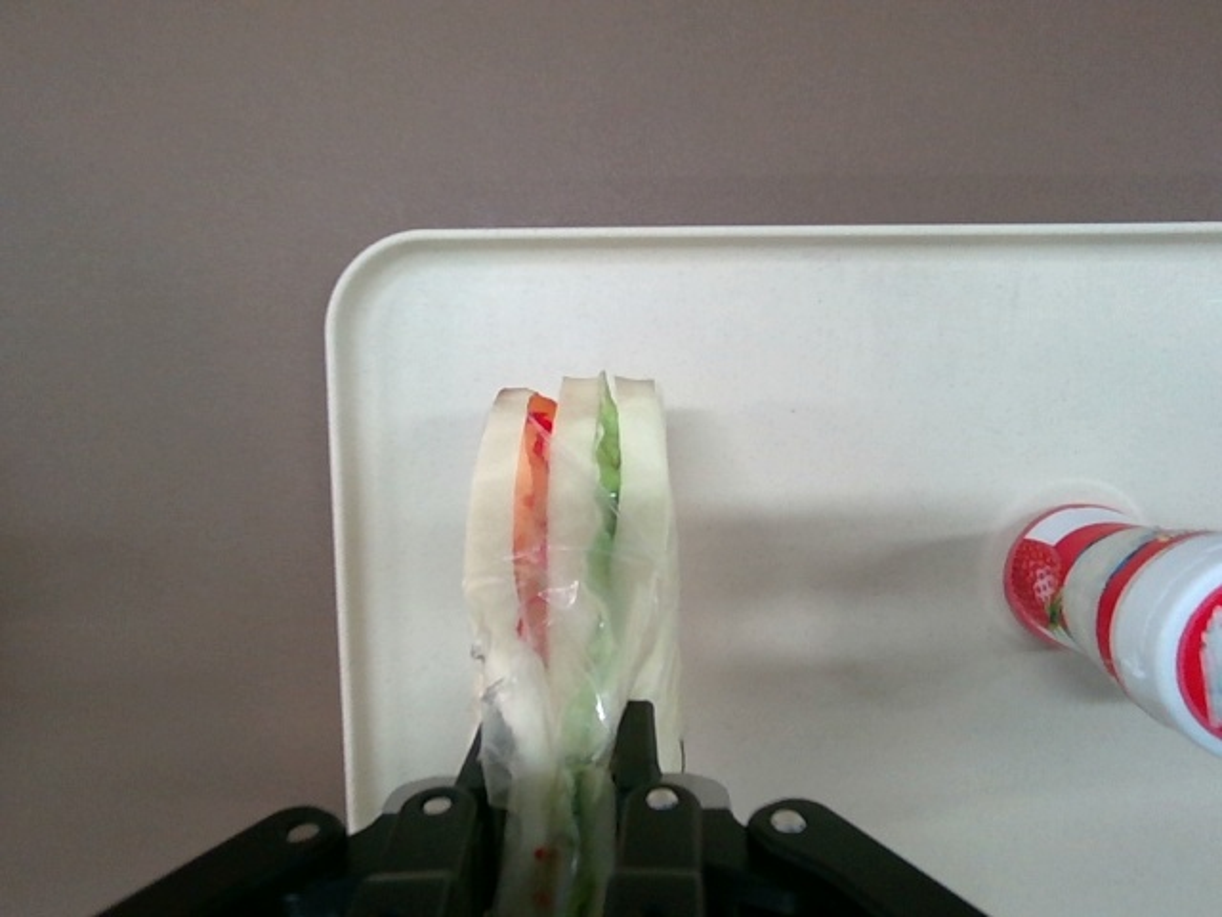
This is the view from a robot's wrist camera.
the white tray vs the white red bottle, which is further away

white tray

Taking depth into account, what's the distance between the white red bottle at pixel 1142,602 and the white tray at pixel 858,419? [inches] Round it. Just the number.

4

